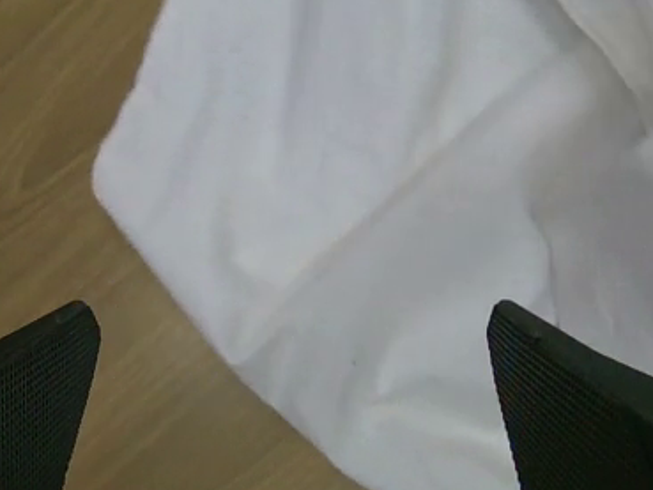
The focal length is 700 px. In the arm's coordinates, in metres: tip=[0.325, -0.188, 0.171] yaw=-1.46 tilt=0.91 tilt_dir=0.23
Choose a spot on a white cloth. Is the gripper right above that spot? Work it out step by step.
White cloth: at (535, 53)
Spot straight below the gripper: (356, 284)
Gap right in the image ~ 0.074 m
Gap up in the image ~ 0.093 m
Image right, in the arm's axes = (cos(yaw), sin(yaw)) = (cos(-1.46), sin(-1.46)) = (0.111, -0.994)
Image up, in the arm's axes = (-sin(yaw), cos(yaw)) = (0.994, 0.111)
Move = gap right * image right + gap up * image up = 0.074 * (0.111, -0.994) + 0.093 * (0.994, 0.111) = (0.101, -0.063) m
Goal = tip + move = (0.325, -0.188) + (0.101, -0.063) = (0.426, -0.251) m
Distance to move = sqrt(0.101**2 + (-0.063)**2) = 0.119 m
Lined up (within 0.02 m)? 0.119 >= 0.02, so no
